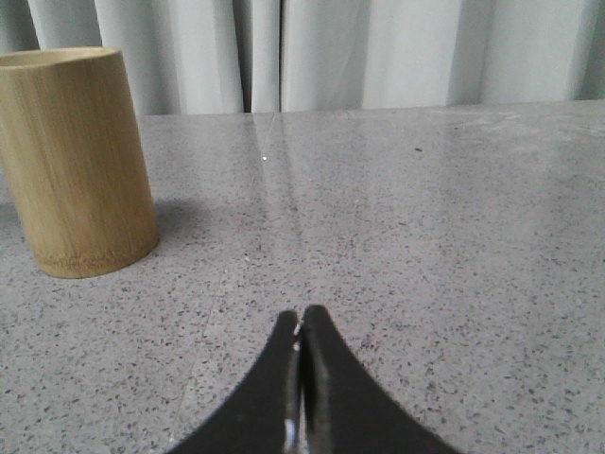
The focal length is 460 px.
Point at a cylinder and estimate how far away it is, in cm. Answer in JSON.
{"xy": [72, 160], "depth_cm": 25.8}
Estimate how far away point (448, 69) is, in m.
0.633
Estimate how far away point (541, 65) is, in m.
0.634
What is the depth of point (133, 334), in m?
0.242
